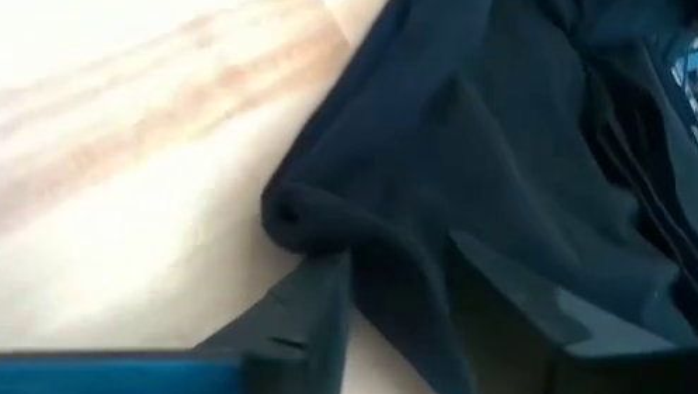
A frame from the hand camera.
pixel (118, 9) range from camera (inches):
4
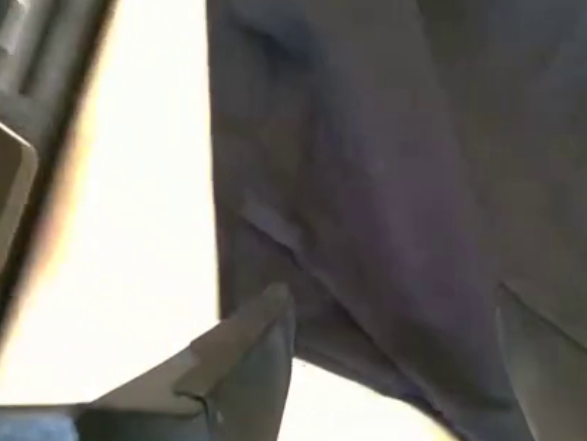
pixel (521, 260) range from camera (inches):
6
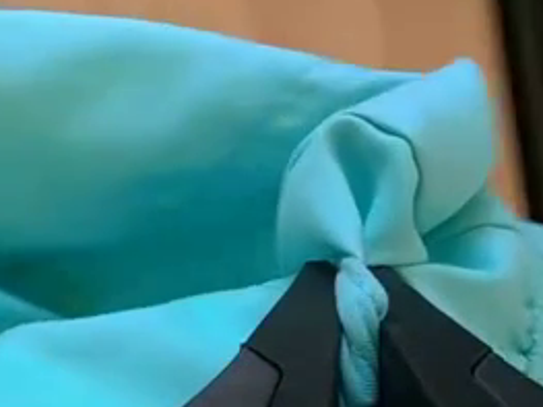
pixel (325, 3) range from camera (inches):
10
